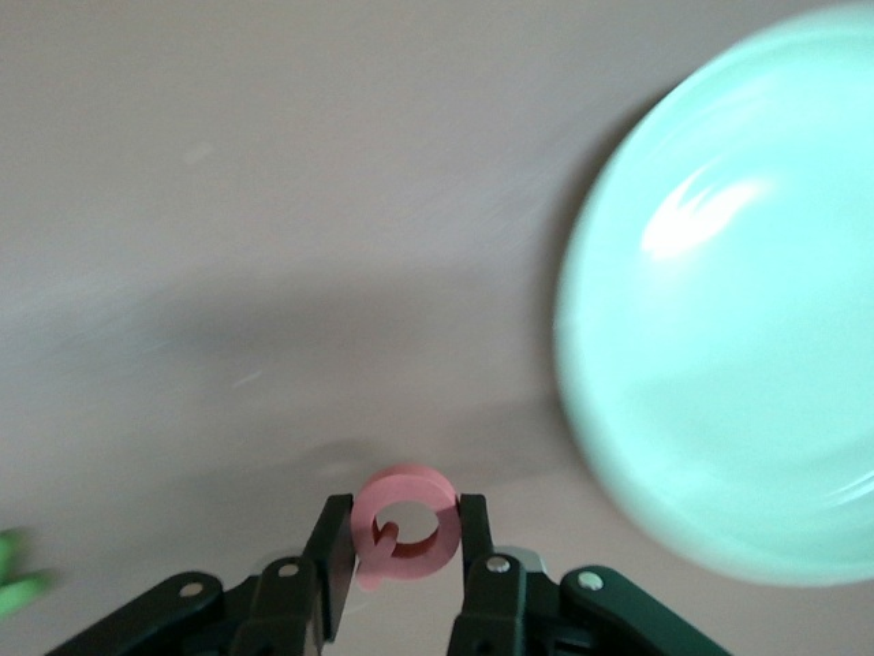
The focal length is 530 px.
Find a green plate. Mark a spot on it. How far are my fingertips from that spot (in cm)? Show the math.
Where the fingertips would meet: pixel (405, 522), depth ≈ 16.4 cm
Green plate: pixel (714, 320), depth ≈ 20.3 cm
Forward = object depth − fingertip depth = 20.3 − 16.4 = 3.9 cm
Right of the fingertips ≈ 11.7 cm
Down from the fingertips ≈ -6.3 cm
Straight-line distance = √(forward² + right² + down²) = √(3.9² + 11.7² + (-6.3)²) = 13.8 cm
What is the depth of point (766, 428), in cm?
20.9
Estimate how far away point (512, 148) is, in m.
0.199
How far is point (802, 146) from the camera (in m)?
0.196
